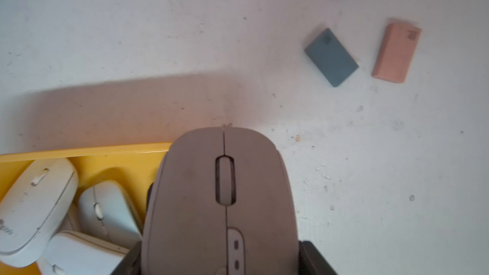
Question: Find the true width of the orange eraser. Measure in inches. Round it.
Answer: 1 inch

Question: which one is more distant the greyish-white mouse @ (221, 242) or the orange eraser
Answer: The orange eraser

